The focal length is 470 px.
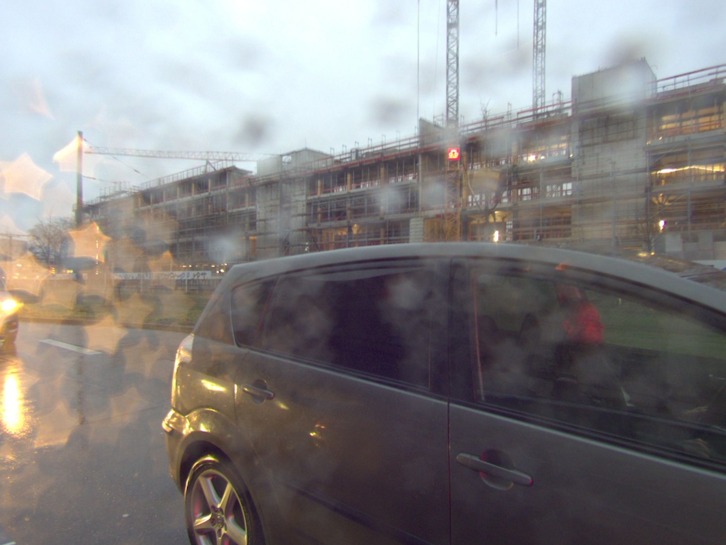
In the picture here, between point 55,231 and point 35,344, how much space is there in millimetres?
23675

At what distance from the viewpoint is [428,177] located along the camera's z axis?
55.1m

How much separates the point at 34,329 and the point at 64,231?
2002 cm

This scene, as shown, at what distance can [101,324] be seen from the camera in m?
13.4

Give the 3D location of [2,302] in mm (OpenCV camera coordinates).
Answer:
(-7619, 611, 9618)

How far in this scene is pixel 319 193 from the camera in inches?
2512

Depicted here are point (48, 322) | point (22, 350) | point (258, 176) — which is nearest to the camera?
point (22, 350)

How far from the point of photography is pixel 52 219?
2938 centimetres

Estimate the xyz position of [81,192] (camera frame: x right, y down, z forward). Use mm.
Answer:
(-16356, -4529, 26581)

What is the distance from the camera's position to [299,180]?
65671mm

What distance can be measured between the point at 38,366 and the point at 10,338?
2.85m

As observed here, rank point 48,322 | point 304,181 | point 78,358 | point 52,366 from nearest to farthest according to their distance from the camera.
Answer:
point 52,366, point 78,358, point 48,322, point 304,181

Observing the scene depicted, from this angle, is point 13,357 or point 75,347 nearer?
point 13,357

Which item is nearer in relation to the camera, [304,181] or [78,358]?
[78,358]

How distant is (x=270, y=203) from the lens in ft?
231

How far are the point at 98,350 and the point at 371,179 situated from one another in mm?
57223

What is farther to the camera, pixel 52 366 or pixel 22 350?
pixel 22 350

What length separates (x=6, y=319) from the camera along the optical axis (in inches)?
379

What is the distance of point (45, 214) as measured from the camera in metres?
29.3

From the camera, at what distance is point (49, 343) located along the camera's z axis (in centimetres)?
1005

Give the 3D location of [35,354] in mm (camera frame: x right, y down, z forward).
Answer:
(-6324, 1532, 8808)

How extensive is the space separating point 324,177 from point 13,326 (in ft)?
184

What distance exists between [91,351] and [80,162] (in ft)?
73.1
